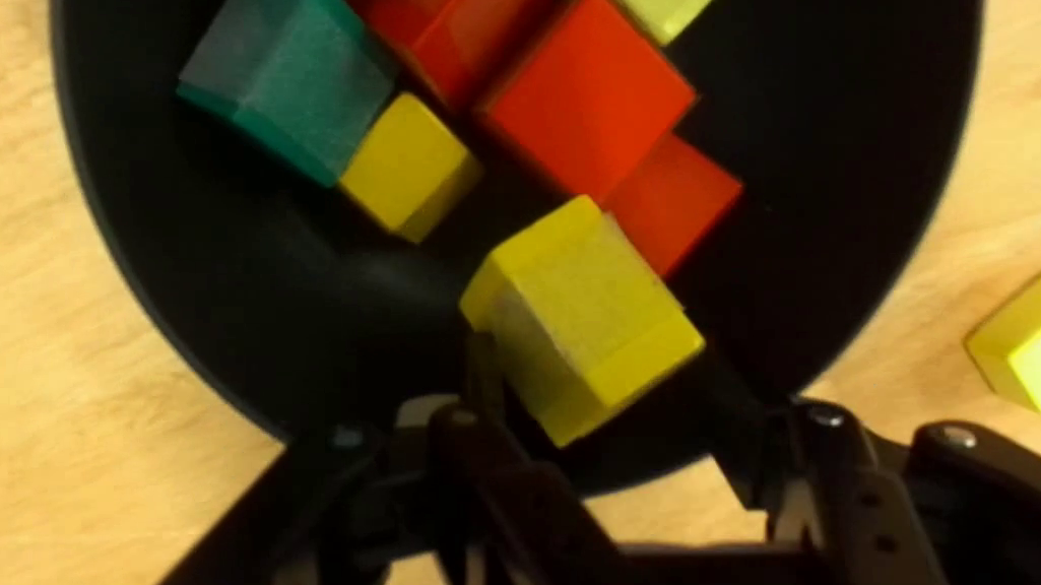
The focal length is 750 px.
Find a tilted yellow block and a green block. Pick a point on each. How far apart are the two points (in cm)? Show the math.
Tilted yellow block: pixel (593, 306), depth ≈ 14.5 cm
Green block: pixel (289, 72), depth ≈ 15.4 cm
Difference across the image ≈ 7.8 cm
Depth difference = 15.4 - 14.5 = 0.9 cm
Distance = √(difference across the image² + depth difference²) = √(7.8² + 0.9²) = 7.9 cm
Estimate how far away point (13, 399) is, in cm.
20.1
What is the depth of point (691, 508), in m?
0.247
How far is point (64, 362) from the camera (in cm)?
20.0
